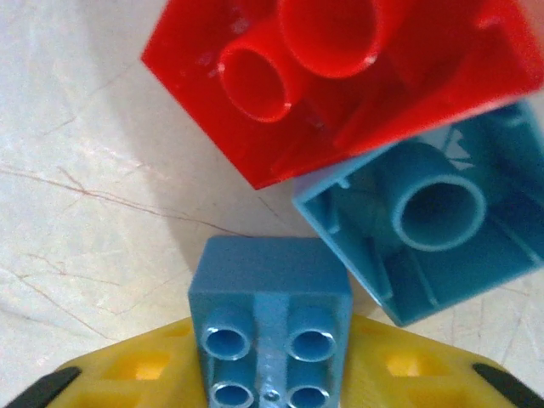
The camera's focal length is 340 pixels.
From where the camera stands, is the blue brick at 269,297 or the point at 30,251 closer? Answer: blue brick at 269,297
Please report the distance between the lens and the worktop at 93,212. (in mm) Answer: 82
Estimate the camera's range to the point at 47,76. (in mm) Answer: 67
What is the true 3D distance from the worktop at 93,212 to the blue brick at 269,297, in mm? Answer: 49
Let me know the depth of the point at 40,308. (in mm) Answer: 100
